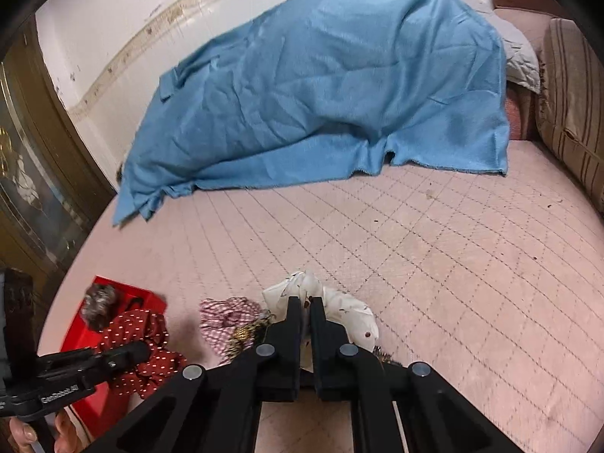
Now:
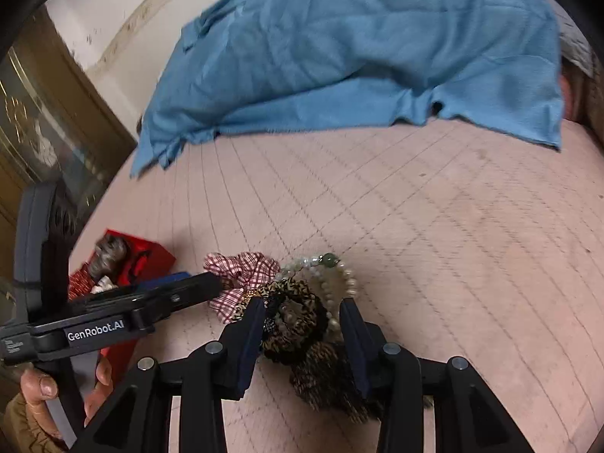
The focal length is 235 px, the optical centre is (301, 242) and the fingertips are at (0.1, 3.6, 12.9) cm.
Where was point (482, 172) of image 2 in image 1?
[428, 211]
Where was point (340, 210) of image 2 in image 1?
[307, 258]
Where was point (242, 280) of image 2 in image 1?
[231, 320]
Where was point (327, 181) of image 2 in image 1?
[296, 233]
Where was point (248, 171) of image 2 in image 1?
[226, 225]
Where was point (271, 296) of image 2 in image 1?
[256, 330]
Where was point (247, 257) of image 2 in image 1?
[234, 301]
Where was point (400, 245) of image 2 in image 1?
[358, 283]
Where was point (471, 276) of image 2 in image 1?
[421, 299]
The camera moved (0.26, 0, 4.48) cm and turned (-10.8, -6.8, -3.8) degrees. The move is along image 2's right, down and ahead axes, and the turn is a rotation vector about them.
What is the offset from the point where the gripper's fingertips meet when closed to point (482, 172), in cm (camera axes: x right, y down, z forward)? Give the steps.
In image 1: (428, 211)
Lens distortion: too large to triangulate
Estimated depth ≈ 18.2 cm
Right of the camera ≈ 18.8 cm
Down from the camera ≈ -7.3 cm
From the fingertips = (right, down, depth) - fingertips = (18.8, -7.3, 18.2) - (0.1, 3.6, 12.9) = (18.7, -10.9, 5.3) cm
Is that point where the fingertips would close? no
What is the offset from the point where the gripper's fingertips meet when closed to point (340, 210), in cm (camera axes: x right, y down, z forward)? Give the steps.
In image 1: (307, 258)
Lens distortion: small
Corrected for the turn = (307, 258) rotated by (10.8, 6.8, 3.8) degrees = (336, 215)
Parallax in y = 215 - 210 = 5 px, too small to triangulate
Estimated depth ≈ 22.0 cm
Right of the camera = (x - centre x) · depth / focal length = (340 - 301) · 22.0 / 235 = 3.7 cm
Down from the camera = (y - centre y) · depth / focal length = (210 - 242) · 22.0 / 235 = -3.0 cm
From the fingertips = (right, down, depth) - fingertips = (3.7, -3.0, 22.0) - (0.1, 3.6, 12.9) = (3.6, -6.6, 9.1) cm
Is that point where the fingertips would close? no
